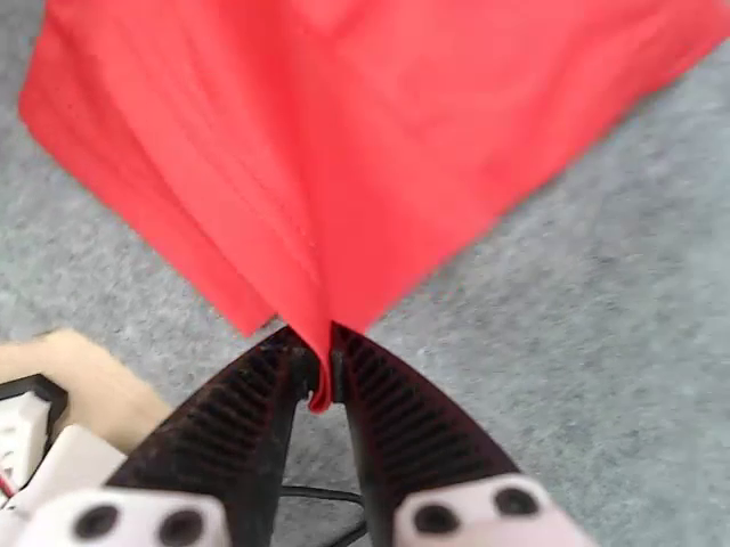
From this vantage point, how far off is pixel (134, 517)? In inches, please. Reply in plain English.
Measured from the camera, pixel (134, 517) is 2.8 inches away.
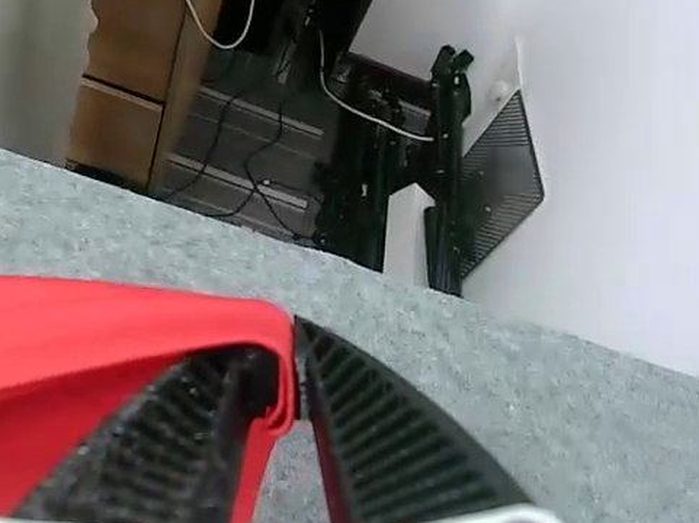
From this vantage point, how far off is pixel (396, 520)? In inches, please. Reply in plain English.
Measured from the camera, pixel (396, 520) is 3.4 inches away.
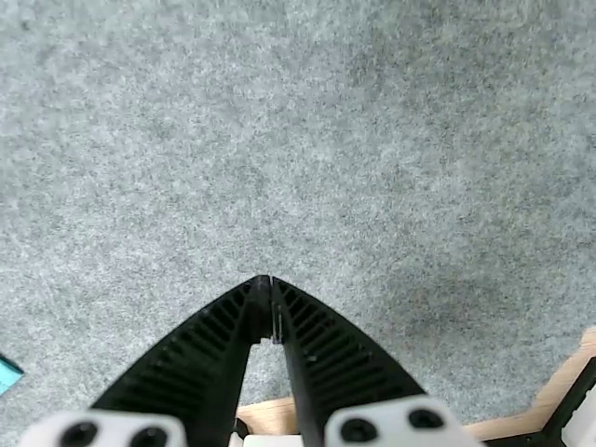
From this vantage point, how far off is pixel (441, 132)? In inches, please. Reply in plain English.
Measured from the camera, pixel (441, 132) is 8.1 inches away.
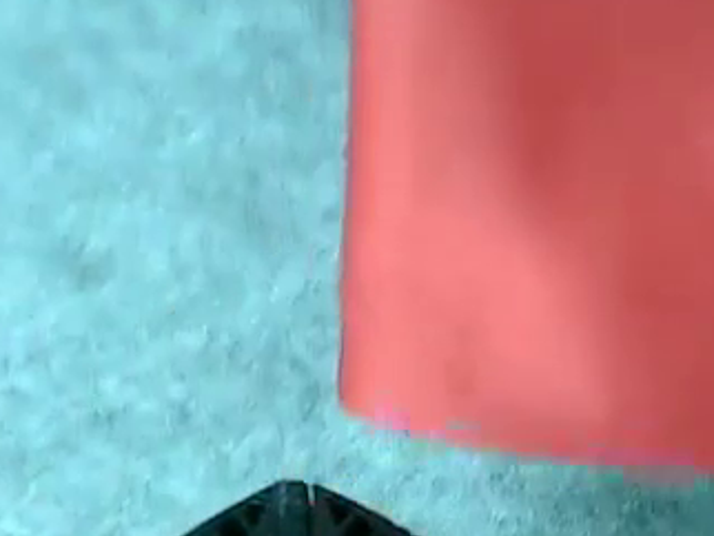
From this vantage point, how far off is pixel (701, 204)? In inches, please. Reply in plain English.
Measured from the camera, pixel (701, 204) is 7.7 inches away.
